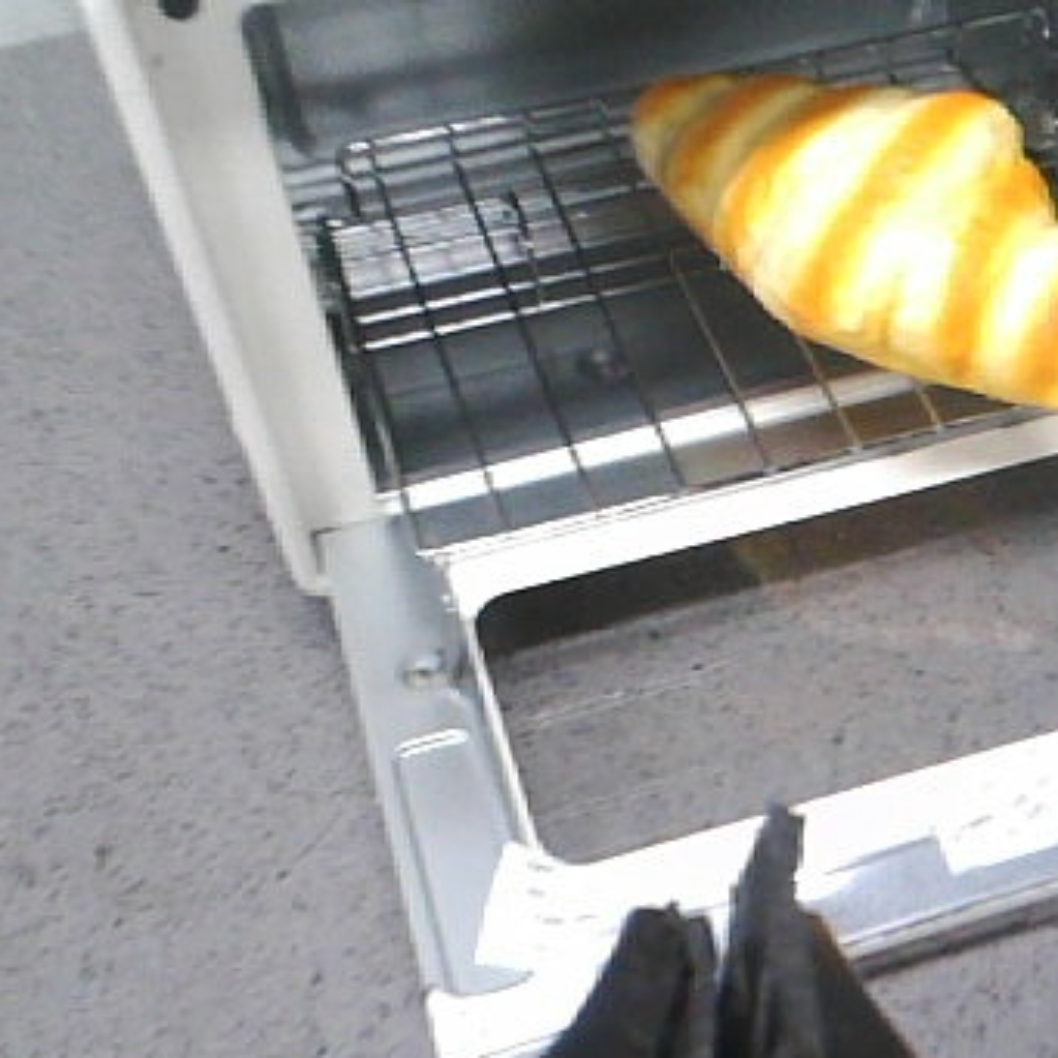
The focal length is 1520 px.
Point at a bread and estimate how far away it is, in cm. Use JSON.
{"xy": [885, 215], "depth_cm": 37.2}
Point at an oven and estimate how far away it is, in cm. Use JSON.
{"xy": [777, 603], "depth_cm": 45.0}
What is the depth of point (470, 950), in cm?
33.8
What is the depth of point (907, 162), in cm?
37.4
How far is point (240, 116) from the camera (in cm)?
31.6
